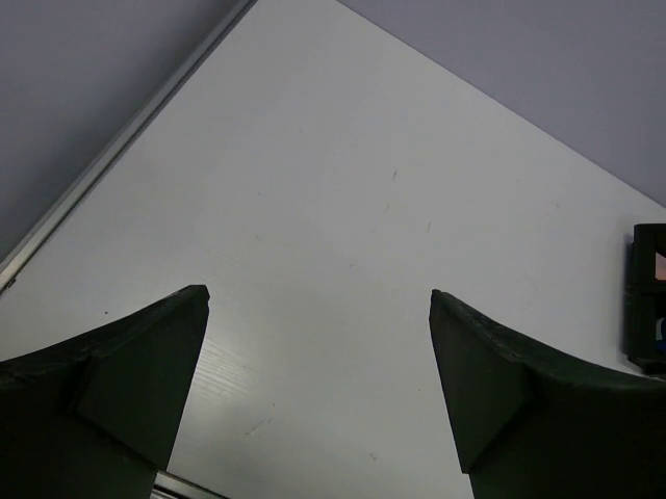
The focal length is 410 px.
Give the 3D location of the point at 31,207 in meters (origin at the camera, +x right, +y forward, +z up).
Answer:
(-0.302, 0.405, 0.046)

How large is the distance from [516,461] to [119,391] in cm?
8.5

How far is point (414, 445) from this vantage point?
438 mm

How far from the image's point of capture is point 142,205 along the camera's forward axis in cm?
43.9

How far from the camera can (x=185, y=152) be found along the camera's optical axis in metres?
0.479

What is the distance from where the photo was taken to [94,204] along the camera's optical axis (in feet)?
1.388

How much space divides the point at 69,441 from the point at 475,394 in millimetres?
87

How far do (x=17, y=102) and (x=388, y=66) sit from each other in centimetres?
49.9

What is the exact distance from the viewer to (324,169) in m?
0.533

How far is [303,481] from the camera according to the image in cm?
39.0

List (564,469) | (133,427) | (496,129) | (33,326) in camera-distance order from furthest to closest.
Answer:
(496,129), (33,326), (133,427), (564,469)

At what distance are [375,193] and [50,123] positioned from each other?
36.8 cm

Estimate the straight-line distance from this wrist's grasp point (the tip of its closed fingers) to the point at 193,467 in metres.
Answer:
0.304

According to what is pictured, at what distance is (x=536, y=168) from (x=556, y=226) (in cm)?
10.5

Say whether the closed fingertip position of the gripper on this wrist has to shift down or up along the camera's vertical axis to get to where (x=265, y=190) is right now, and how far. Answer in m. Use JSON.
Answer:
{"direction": "up", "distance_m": 0.092}

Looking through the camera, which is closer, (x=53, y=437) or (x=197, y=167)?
(x=53, y=437)

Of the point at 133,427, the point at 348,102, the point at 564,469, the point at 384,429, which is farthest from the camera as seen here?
the point at 348,102

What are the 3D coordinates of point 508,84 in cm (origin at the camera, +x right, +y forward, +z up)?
(29.9, 69.2, 28.8)

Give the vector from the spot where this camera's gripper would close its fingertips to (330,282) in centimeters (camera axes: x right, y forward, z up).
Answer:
(0.3, 32.7, -1.7)

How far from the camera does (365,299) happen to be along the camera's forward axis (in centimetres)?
48.3

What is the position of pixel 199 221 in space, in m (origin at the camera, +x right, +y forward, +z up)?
(-0.148, 0.453, 0.035)

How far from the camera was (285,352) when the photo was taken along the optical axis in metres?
0.430

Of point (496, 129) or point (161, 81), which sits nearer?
point (161, 81)

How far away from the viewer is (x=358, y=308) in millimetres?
476

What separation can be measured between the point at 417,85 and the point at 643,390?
26.74 inches

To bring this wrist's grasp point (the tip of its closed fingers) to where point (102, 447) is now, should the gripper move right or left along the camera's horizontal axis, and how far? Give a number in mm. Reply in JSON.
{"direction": "left", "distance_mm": 42}

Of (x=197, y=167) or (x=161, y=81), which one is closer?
(x=197, y=167)
